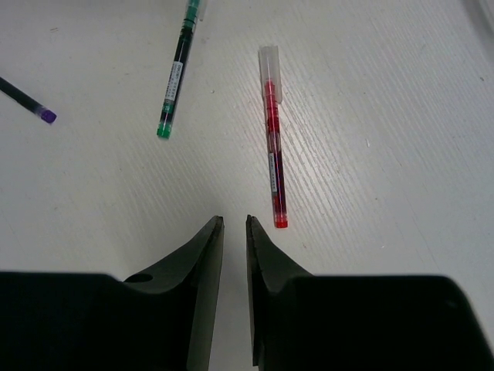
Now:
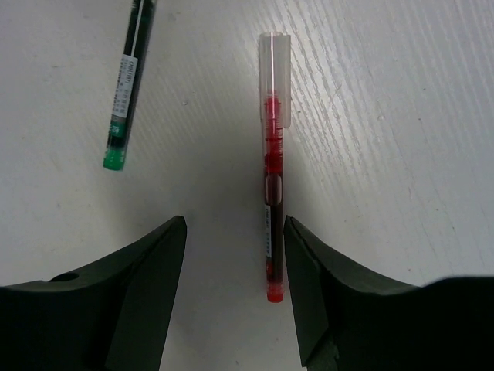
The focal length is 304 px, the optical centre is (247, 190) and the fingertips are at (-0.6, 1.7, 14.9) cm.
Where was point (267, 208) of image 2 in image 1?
[271, 155]
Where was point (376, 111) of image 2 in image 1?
[336, 89]
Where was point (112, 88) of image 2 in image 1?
[164, 84]
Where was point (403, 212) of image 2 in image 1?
[364, 156]
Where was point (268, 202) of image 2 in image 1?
[272, 151]
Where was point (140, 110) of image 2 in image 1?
[181, 98]
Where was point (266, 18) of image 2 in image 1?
[262, 39]
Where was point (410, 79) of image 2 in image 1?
[354, 69]
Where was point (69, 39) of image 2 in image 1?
[137, 56]
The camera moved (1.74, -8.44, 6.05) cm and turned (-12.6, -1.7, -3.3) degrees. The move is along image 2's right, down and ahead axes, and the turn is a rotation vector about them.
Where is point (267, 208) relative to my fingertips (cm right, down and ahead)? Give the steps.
In image 1: (271, 155)
Lens distortion: small
With the camera's turn undone = (271, 155) rotated by (12.6, 1.7, 3.3) degrees = (286, 86)
Shift in y = 86 − 208 = -122 px
Pixels from centre = 86 − 190 = -104 px
Depth = (focal length × move down − pixels from centre × move ahead) / shift = (304 × (-8.44) − (-104) × 6.05) / (-122) = (-2565.76 − (-629.2)) / (-122) = -1936.56 / (-122) = 15.9 cm
Right of the camera = (x − centre x) × depth / focal length = (267 − 247) × 15.9 / 304 = 1.0 cm
Down from the camera = (y − centre y) × depth / focal length = (208 − 190) × 15.9 / 304 = 0.9 cm
Offset = (right, down, depth) − fingertips = (1.0, 0.9, 15.9) − (-0.6, 1.7, 14.9) = (1.6, -0.8, 1.0) cm
Would closing now pinch that exact spot? maybe
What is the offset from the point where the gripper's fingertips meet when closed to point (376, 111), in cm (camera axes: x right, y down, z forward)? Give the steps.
In image 1: (336, 89)
Lens distortion: small
With the camera's turn undone = (336, 89) rotated by (12.6, 1.7, 3.3) degrees = (364, 13)
Shift in y = 13 − 111 = -98 px
Pixels from centre = 13 − 190 = -177 px
Depth = (focal length × move down − pixels from centre × move ahead) / shift = (304 × (-8.44) − (-177) × 6.05) / (-98) = (-2565.76 − (-1070.85)) / (-98) = -1494.91 / (-98) = 15.3 cm
Right of the camera = (x − centre x) × depth / focal length = (376 − 247) × 15.3 / 304 = 6.5 cm
Down from the camera = (y − centre y) × depth / focal length = (111 − 190) × 15.3 / 304 = -4.0 cm
Offset = (right, down, depth) − fingertips = (6.5, -4.0, 15.3) − (-0.6, 1.7, 14.9) = (7.1, -5.7, 0.4) cm
Would closing now pinch that exact spot? no
